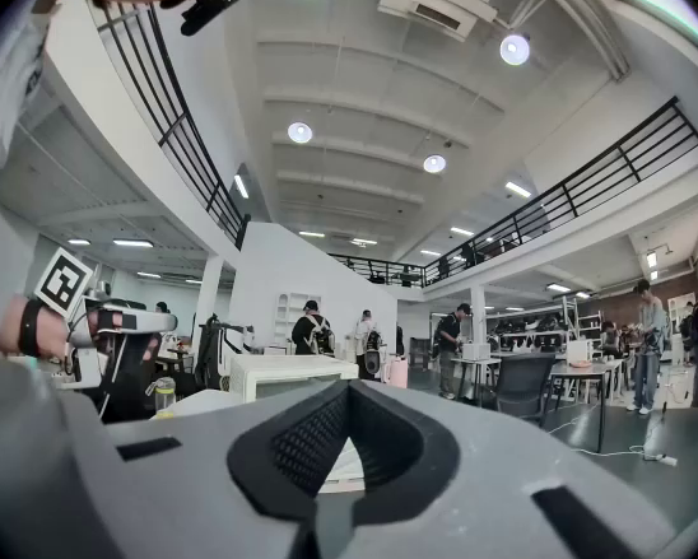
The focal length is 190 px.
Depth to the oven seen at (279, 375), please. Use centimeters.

49.9 cm

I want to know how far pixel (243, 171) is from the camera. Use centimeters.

514.7 cm

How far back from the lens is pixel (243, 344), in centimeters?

332.0 cm

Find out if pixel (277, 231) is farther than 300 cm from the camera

Yep

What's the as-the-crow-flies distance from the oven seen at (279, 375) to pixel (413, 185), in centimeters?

742.7 cm

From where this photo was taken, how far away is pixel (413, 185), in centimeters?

641.8 cm

